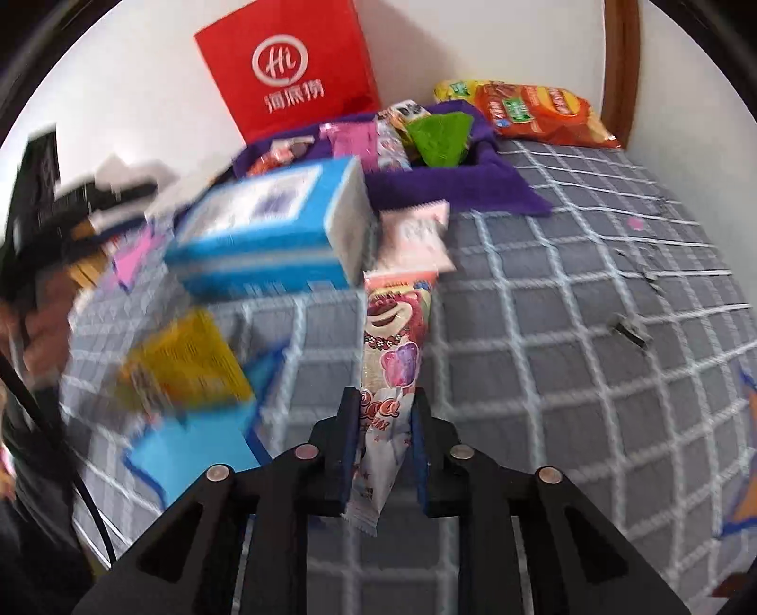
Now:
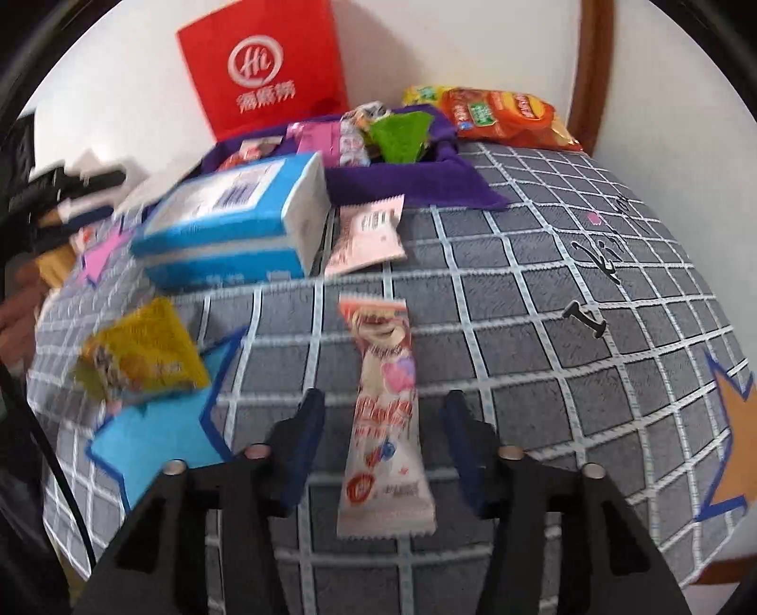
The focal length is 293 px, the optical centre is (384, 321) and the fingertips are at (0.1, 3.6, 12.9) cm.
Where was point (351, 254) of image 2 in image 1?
[396, 263]
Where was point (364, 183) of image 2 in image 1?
[404, 187]
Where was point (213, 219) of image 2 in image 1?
[251, 231]
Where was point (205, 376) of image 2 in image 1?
[247, 389]
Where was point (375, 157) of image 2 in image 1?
[415, 159]
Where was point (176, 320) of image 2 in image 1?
[215, 332]
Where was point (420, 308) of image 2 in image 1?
[467, 322]
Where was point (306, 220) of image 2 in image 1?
[349, 231]
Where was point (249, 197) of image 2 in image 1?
[288, 208]
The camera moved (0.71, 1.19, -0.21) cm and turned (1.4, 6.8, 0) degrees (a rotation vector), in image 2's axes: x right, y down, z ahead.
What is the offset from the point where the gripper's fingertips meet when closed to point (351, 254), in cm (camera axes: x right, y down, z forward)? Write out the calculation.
Same point in image 1: (396, 263)
Lens distortion: too large to triangulate
Depth ≈ 18.2 cm
Right of the camera = (x − centre x) × depth ÷ focal length = (351 − 384) × 18.2 ÷ 293 = -2.0 cm
Down from the camera = (y − centre y) × depth ÷ focal length = (254 − 321) × 18.2 ÷ 293 = -4.2 cm
From the fingertips = (right, down, depth) − fingertips = (-2.0, -4.2, 18.2) − (0.1, 3.6, 12.9) = (-2.1, -7.8, 5.3) cm
Would closing now pinch that exact spot? no
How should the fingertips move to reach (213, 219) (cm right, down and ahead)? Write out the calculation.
Same point in image 1: (251, 231)
Lens distortion: too large to triangulate
Depth ≈ 15.1 cm
Right of the camera ≈ -10.6 cm
Down from the camera ≈ -6.3 cm
From the fingertips = (right, down, depth) − fingertips = (-10.6, -6.3, 15.1) − (0.1, 3.6, 12.9) = (-10.7, -9.9, 2.2) cm
Would closing now pinch that exact spot? no
